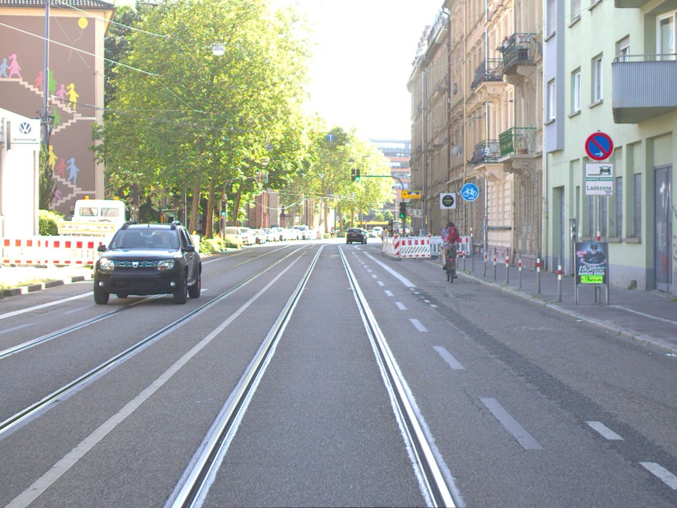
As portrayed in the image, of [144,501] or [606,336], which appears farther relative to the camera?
[606,336]

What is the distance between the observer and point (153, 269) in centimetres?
2830

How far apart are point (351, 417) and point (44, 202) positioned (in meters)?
51.4

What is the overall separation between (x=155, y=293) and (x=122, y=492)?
20400 mm

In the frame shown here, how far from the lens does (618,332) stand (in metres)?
22.8

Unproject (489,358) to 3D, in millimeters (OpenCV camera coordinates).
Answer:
(1807, 1243, 17302)

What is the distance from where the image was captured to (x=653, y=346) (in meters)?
19.9

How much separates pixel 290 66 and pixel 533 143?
24.7 meters

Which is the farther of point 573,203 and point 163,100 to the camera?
point 163,100

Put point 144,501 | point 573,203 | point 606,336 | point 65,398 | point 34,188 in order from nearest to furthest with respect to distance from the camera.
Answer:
point 144,501 → point 65,398 → point 606,336 → point 573,203 → point 34,188

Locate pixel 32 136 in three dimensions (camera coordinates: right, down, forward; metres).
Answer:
(-11.92, -4.55, 56.49)

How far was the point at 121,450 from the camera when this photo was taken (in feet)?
31.8

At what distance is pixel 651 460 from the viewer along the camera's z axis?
9.85m

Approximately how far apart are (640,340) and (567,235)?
2743 cm

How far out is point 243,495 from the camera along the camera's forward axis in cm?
833

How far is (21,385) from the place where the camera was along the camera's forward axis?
1358cm

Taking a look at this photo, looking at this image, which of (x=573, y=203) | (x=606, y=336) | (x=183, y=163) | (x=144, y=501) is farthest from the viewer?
(x=183, y=163)

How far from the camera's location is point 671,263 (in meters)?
33.1

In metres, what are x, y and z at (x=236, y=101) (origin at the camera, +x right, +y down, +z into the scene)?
(-5.54, -8.20, 78.47)

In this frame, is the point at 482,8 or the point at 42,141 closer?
the point at 42,141

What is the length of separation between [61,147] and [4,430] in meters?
58.4

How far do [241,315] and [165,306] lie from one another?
2.92m

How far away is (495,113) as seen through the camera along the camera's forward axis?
70.9 metres
